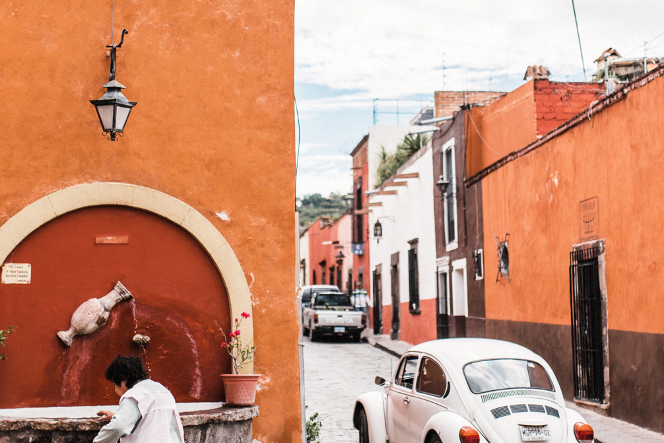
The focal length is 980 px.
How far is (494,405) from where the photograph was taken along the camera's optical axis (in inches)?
367

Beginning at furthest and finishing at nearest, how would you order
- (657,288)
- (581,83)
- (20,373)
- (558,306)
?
1. (581,83)
2. (558,306)
3. (657,288)
4. (20,373)

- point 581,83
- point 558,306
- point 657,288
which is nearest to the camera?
point 657,288

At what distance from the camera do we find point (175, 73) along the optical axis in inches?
316

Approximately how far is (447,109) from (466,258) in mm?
12468

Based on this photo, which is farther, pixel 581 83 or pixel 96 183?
pixel 581 83

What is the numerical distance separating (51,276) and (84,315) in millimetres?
402

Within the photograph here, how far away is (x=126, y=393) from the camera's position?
20.9ft

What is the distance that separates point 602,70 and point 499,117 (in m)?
3.03

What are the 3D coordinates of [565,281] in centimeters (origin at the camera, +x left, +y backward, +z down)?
(-380, -1587, 98)

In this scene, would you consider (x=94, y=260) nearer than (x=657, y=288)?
Yes

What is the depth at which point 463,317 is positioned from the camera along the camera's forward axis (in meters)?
23.4

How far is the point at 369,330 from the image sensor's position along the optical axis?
1412 inches

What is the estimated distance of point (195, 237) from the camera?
7.94 meters

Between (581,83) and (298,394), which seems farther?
(581,83)

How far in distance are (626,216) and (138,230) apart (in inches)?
307

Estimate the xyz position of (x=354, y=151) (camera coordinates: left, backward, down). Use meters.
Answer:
(-1.01, -43.09, -3.08)

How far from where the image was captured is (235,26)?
8.14 meters

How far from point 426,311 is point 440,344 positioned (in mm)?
16238

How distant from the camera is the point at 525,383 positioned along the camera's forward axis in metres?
9.78

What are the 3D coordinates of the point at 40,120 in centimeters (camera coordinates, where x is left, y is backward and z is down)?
(229, -783, -80)

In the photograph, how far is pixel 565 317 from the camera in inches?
622

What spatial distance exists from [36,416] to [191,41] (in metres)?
3.15
